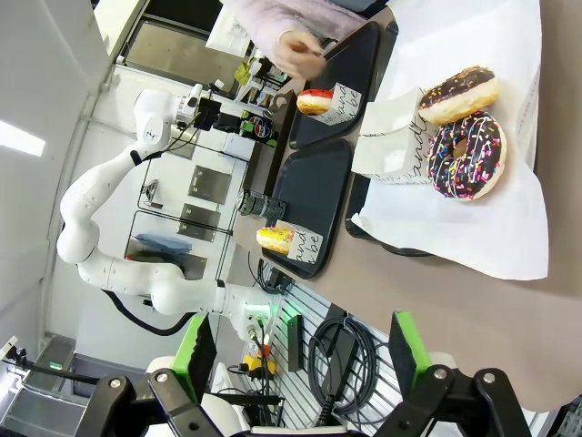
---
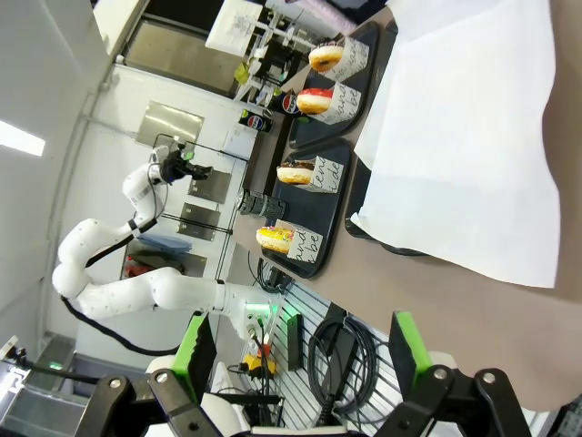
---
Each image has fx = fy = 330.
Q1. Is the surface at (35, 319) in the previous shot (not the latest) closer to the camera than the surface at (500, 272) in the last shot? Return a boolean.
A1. false

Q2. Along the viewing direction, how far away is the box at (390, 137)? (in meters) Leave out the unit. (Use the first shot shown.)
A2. 0.37

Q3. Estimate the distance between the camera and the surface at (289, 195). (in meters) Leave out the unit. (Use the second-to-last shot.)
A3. 0.72

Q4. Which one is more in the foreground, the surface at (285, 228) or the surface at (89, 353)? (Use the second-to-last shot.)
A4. surface at (285, 228)

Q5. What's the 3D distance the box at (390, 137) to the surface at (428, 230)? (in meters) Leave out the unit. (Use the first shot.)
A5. 0.12

